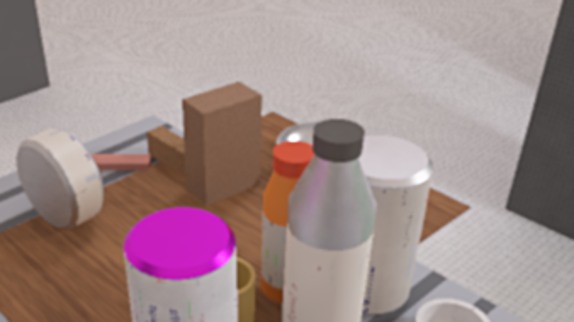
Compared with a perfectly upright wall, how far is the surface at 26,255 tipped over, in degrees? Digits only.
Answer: 90
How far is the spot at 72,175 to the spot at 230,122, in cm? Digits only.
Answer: 14.4
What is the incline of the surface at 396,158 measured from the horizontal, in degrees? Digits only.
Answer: 0
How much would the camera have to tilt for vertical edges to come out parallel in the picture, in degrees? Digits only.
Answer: 31
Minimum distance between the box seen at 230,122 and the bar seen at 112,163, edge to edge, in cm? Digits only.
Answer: 5.2
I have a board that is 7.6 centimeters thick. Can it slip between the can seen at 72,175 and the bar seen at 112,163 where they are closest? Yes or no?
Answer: No
